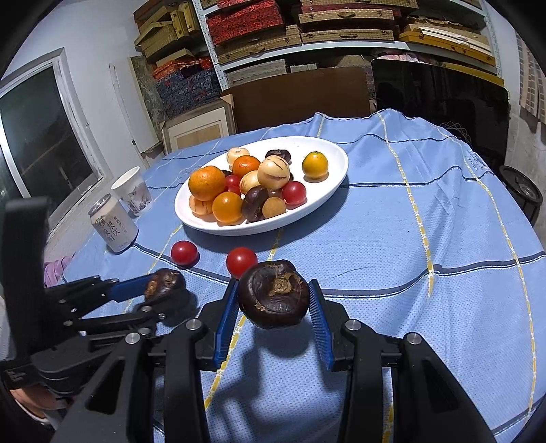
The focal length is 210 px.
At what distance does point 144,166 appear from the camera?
1308 mm

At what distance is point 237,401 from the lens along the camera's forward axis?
115mm

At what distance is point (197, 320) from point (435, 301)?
6.81 inches

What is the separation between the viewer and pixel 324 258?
0.640 ft

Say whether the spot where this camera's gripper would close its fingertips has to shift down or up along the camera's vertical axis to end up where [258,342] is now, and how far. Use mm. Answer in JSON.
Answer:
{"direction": "down", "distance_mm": 51}

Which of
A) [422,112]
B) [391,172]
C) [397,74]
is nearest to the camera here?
[391,172]

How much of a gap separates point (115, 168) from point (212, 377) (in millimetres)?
1518

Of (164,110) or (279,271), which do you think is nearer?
(279,271)

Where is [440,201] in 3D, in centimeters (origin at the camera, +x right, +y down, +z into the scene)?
(19.1, -3.5, 18.5)

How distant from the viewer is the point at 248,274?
11.0cm

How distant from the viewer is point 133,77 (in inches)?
38.40

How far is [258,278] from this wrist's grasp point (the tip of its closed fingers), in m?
0.025

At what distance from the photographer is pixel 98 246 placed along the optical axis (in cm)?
32.5

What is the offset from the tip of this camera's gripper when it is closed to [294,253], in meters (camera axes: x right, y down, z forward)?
(0.019, -0.015, 0.078)

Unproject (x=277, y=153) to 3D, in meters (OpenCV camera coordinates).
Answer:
(0.005, -0.130, 0.329)

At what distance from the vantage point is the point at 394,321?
125 millimetres

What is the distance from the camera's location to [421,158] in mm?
277

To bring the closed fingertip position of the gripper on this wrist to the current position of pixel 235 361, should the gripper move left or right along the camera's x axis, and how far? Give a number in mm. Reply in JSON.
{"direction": "left", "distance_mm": 32}

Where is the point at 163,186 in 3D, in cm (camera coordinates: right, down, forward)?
(-26.2, -10.9, 44.2)

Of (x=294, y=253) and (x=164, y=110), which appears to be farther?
(x=164, y=110)

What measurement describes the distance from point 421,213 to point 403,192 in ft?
0.149

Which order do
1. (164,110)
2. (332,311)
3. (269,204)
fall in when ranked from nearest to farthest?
(332,311)
(269,204)
(164,110)

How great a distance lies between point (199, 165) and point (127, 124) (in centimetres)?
121.9

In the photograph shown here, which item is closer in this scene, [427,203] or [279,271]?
[279,271]

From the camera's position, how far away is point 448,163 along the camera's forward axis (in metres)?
0.233

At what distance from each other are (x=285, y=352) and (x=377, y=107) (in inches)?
49.84

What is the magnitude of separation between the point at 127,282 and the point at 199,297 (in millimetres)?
74
